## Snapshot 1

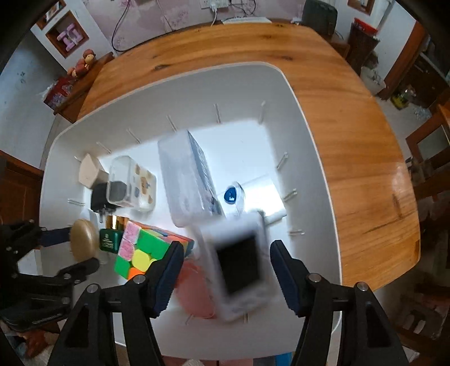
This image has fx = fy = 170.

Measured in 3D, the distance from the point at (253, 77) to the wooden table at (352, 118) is 17 cm.
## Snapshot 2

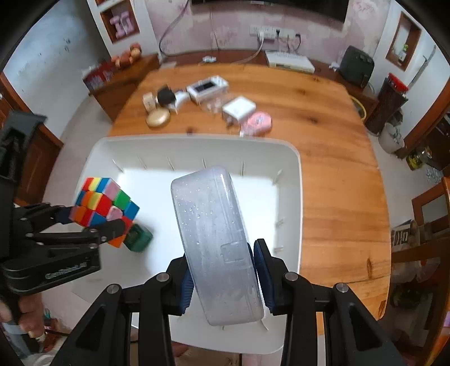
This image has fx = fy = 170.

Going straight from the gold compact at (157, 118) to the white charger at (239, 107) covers 17 cm.
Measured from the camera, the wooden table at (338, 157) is 28 cm away.
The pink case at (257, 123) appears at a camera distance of 29 cm.
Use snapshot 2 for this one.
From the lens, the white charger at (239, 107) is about 29 cm away.
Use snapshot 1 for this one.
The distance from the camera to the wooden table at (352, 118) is 19 cm.
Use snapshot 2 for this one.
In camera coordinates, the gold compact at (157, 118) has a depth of 31 cm.
